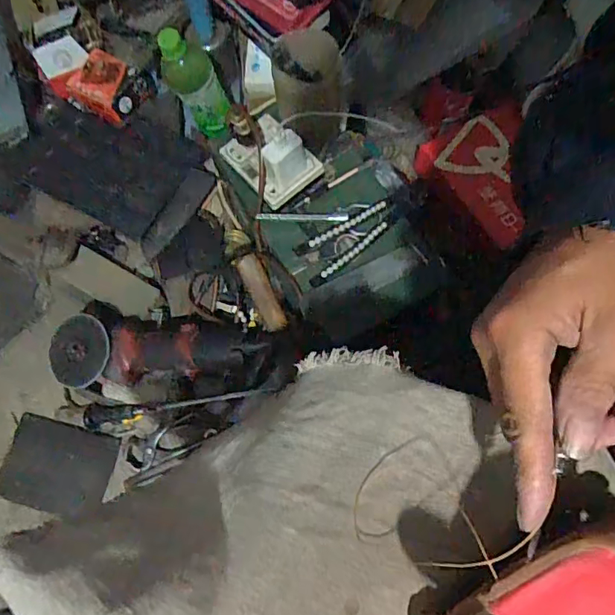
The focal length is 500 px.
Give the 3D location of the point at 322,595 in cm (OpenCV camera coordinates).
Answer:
(0.8, 14.2, 24.6)

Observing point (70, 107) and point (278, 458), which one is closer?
point (278, 458)

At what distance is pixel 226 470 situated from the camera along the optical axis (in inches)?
13.81

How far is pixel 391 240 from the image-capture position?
0.59 meters

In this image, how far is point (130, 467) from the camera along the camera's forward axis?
653mm

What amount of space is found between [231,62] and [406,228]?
33.1 cm

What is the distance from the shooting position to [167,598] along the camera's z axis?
0.26 meters

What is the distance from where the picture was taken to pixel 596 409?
0.735ft

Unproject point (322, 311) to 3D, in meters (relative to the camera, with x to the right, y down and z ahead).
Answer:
(0.018, 0.005, 0.586)

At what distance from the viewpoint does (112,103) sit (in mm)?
690

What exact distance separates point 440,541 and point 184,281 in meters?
0.52

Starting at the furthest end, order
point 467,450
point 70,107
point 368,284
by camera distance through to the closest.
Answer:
1. point 70,107
2. point 368,284
3. point 467,450

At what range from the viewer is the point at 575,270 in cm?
22.6

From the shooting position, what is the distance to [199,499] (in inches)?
13.81

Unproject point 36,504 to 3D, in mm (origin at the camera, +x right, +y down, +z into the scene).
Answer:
(-346, 251, 639)

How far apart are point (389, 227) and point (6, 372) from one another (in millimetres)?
550

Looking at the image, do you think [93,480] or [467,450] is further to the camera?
[93,480]

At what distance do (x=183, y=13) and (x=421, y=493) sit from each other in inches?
25.46

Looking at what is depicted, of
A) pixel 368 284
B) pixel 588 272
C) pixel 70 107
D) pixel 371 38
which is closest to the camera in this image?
pixel 588 272

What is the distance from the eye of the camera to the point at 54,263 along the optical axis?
27.68 inches

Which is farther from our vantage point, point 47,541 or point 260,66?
point 260,66

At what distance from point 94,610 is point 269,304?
0.38 m

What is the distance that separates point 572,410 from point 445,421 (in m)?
0.09
